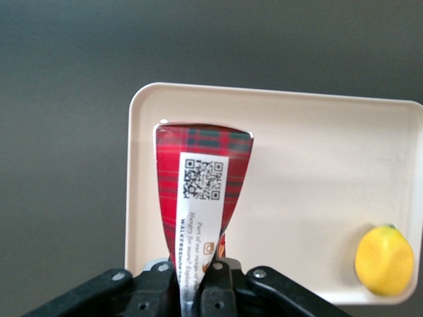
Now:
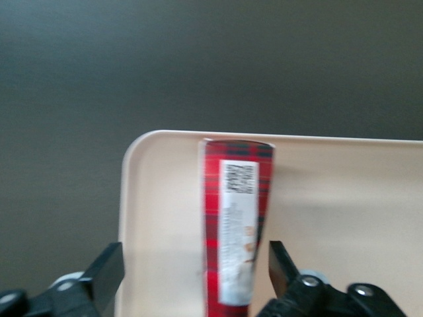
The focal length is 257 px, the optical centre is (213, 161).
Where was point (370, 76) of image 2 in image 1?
[326, 43]
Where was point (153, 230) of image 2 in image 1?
[154, 158]
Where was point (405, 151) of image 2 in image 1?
[346, 104]
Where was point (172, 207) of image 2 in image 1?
hidden
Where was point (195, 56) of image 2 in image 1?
[186, 21]
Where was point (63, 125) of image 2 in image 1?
[81, 76]
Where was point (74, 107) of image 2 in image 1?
[88, 61]
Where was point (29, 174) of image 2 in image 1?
[56, 114]
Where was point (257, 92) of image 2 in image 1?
[236, 53]
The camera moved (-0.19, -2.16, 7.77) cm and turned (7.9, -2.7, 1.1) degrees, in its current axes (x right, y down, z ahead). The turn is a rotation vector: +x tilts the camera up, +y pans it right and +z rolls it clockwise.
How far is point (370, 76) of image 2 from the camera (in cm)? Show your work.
In image 1: (326, 43)
Lens distortion: small
Corrected for the turn = (326, 43) rotated by (-7.9, 2.7, -1.1) degrees = (332, 79)
Parallax in x = 332 - 370 = -38 px
Pixels from centre = 332 - 213 = 119 px
Depth = (focal length · move right - pixels from centre · move ahead) / parallax = (257 · (-0.19) - 119 · 7.77) / (-38) = (-48.83 - 924.63) / (-38) = -973.46 / (-38) = 25.6 cm
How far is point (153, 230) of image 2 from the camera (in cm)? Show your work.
In image 1: (154, 158)
Lens distortion: small
Corrected for the turn = (154, 158) rotated by (-7.9, 2.7, -1.1) degrees = (167, 194)
Parallax in y = 194 - 230 = -36 px
Pixels from centre = 194 - 161 = 33 px
Depth = (focal length · move down - pixels from centre · move ahead) / parallax = (257 · (-2.16) - 33 · 7.77) / (-36) = (-555.12 - 256.41) / (-36) = -811.53 / (-36) = 22.5 cm
